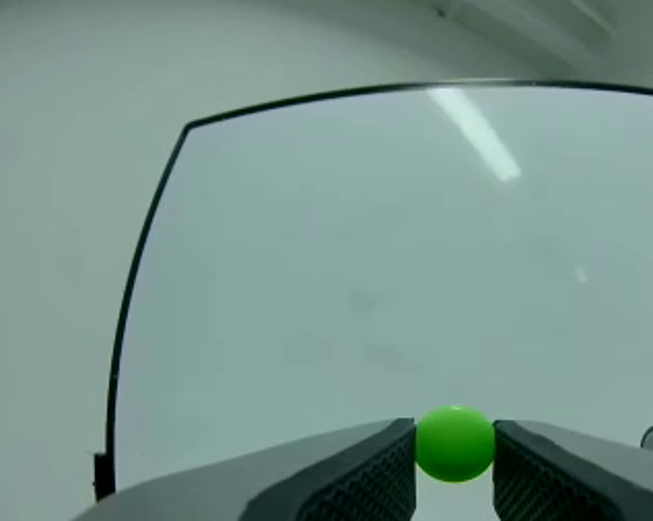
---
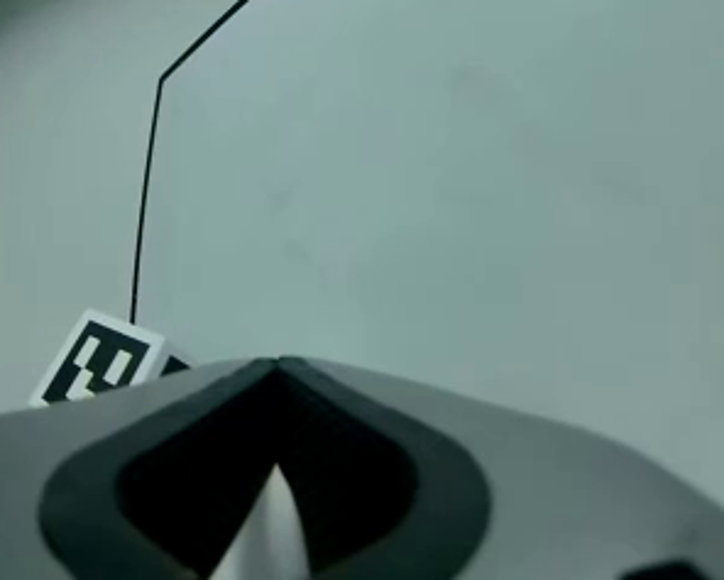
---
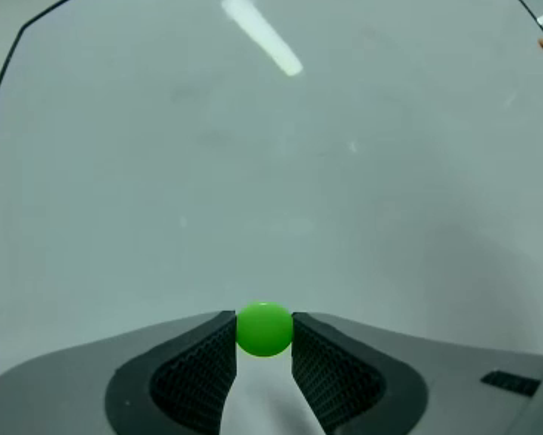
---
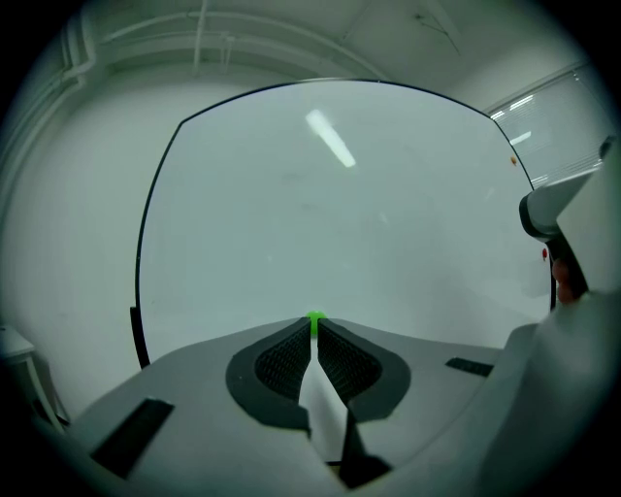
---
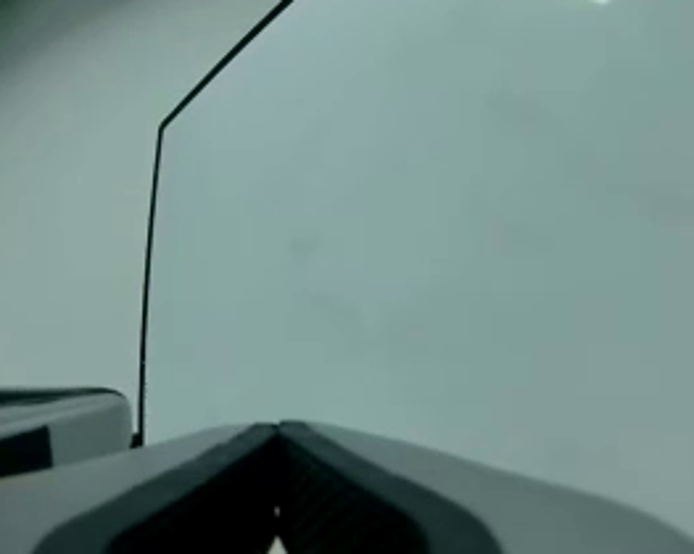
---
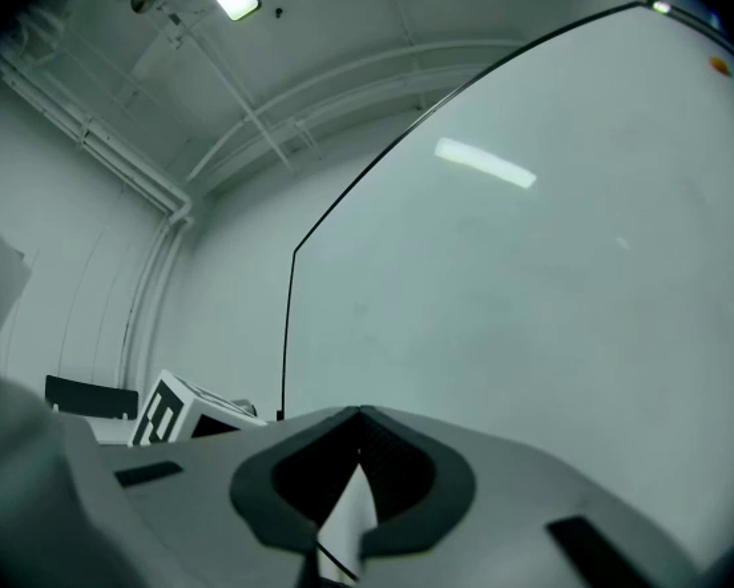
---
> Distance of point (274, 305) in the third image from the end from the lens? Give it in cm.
17.9 cm, roughly.
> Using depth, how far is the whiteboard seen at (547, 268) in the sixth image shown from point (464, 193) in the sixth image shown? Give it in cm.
About 14.1 cm apart.
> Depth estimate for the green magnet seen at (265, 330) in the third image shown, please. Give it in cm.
10.3 cm, roughly.
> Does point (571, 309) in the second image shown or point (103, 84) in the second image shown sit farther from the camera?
My answer is point (103, 84) in the second image shown.
